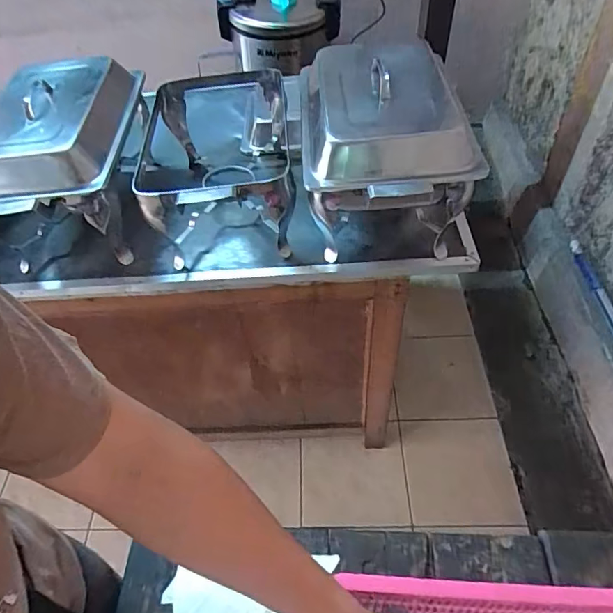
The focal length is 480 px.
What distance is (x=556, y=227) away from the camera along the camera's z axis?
1.66m

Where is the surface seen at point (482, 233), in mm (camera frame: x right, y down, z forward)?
(696, -294, 1919)

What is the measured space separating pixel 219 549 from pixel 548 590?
1.162 feet

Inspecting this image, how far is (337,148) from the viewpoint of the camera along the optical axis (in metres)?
0.65

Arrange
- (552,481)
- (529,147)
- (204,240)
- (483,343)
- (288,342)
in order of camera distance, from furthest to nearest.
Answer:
(529,147), (483,343), (552,481), (288,342), (204,240)

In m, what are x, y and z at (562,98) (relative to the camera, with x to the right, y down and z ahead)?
(0.905, -0.738, 1.708)

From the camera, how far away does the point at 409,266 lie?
0.81 m

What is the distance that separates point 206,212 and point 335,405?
0.59m

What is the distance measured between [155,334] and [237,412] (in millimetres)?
331

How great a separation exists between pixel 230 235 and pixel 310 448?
81.0 cm

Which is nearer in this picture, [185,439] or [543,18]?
[185,439]

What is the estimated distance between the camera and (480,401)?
1498 mm

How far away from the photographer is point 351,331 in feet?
3.19

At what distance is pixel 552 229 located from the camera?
1.67m

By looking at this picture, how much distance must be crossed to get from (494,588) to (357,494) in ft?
2.96

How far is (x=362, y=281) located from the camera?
2.729ft

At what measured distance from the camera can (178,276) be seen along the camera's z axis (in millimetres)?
833

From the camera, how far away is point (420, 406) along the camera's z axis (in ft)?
4.95

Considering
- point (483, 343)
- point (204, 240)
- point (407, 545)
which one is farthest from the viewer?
point (483, 343)

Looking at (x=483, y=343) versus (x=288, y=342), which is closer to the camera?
(x=288, y=342)

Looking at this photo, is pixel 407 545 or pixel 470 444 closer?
pixel 407 545

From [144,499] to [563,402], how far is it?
1451 mm

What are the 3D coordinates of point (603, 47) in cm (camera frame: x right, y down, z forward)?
(84.5, -73.9, 137.4)
